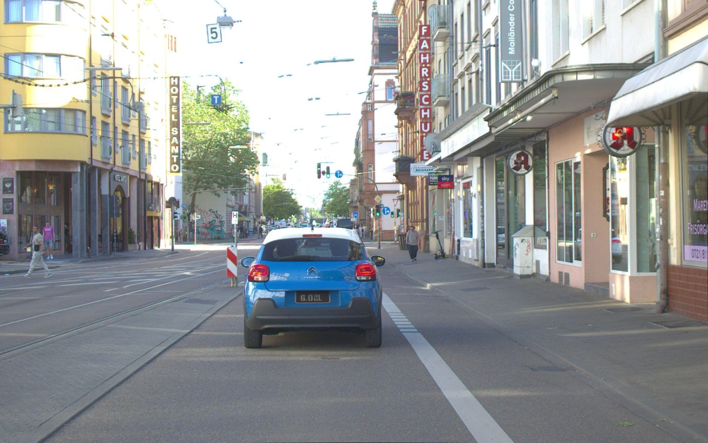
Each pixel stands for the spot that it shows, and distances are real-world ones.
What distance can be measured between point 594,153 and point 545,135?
579 centimetres

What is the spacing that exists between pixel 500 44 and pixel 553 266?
11730mm

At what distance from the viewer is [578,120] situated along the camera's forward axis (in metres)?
26.6

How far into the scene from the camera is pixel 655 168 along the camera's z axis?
70.5 ft

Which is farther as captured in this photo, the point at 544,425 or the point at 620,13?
the point at 620,13

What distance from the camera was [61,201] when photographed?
7088cm

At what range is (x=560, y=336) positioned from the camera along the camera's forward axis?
1725 cm

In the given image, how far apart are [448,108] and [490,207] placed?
17.4 meters

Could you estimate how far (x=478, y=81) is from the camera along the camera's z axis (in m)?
47.0

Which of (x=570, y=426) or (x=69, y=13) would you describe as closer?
(x=570, y=426)

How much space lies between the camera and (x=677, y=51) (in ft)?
61.5

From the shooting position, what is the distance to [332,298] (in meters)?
14.5

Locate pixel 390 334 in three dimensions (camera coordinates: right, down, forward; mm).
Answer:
(543, 1635, 17720)

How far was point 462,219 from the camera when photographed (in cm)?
5536

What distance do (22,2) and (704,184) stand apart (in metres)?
51.2

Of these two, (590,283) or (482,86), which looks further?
(482,86)

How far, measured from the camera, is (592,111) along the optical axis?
24.6m

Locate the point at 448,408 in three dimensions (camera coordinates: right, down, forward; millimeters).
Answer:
(807, 1582, 10524)

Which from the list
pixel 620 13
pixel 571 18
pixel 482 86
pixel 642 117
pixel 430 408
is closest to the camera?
pixel 430 408

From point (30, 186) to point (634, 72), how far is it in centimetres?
4921

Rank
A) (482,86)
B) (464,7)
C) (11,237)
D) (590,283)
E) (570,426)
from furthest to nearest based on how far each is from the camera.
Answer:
(11,237)
(464,7)
(482,86)
(590,283)
(570,426)

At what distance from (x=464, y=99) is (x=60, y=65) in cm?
2288

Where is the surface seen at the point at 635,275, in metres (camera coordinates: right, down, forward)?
(4.89, 1.00, 21.78)
